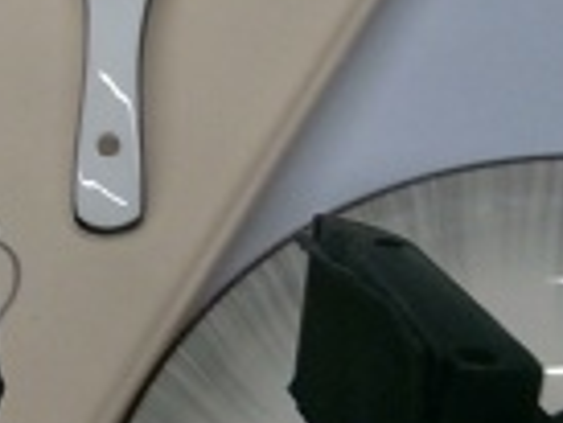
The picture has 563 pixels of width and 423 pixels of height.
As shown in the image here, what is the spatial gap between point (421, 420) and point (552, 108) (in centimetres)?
16.7

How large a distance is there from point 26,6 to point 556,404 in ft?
0.546

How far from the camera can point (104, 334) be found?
0.650ft

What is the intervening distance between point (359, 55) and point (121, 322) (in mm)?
94

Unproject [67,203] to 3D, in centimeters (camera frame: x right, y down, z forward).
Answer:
(-5.2, -0.2, 21.5)

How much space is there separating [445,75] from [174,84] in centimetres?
6.7

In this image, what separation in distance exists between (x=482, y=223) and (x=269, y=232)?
49 mm

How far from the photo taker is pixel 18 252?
20.8 centimetres

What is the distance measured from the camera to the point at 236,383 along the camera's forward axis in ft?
0.583

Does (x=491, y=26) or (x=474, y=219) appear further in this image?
(x=491, y=26)

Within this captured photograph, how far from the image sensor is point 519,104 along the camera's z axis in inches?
9.27

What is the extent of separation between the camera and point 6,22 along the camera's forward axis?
0.795 feet

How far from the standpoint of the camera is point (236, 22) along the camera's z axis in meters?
0.243

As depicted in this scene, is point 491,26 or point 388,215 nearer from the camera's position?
point 388,215

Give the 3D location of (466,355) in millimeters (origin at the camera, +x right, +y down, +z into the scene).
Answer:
(15, 13, 82)

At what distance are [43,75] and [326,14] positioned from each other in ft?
0.250

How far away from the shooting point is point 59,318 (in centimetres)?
20.0

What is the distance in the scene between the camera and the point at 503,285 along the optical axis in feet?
0.646

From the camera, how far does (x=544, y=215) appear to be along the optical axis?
193 millimetres

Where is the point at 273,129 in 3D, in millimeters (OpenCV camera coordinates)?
(-3, -20, 227)
